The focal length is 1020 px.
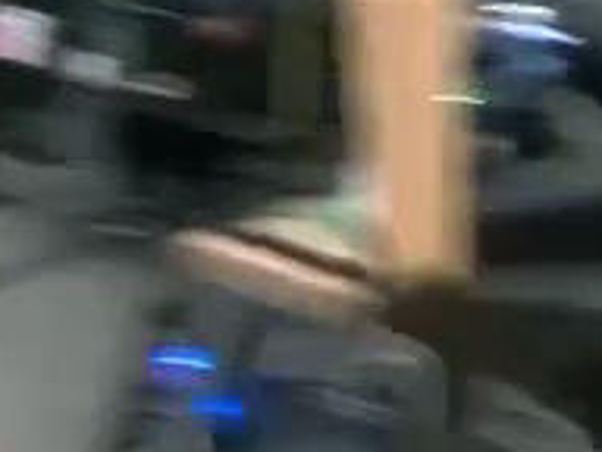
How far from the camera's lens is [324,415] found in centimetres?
308.9

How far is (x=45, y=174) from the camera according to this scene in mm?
4775

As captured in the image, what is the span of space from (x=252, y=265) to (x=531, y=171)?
1711 millimetres

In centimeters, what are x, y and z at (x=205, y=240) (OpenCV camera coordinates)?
(-19.5, 3.0, 204.5)

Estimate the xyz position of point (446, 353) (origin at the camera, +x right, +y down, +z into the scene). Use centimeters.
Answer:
(3.4, 3.0, 23.7)

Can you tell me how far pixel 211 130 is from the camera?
4.501 m

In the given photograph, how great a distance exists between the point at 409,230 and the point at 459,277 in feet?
0.075

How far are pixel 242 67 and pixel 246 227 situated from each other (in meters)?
2.469

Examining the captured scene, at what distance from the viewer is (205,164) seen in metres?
4.671

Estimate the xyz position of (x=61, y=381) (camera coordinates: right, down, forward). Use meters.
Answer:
(-0.781, 0.504, 3.238)

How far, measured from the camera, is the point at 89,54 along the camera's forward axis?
4.661 metres

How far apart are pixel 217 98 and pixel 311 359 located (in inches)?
69.45

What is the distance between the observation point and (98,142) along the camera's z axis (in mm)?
4722

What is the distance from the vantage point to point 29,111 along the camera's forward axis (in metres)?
4.753

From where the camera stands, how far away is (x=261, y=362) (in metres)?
2.880

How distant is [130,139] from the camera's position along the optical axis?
4707 mm
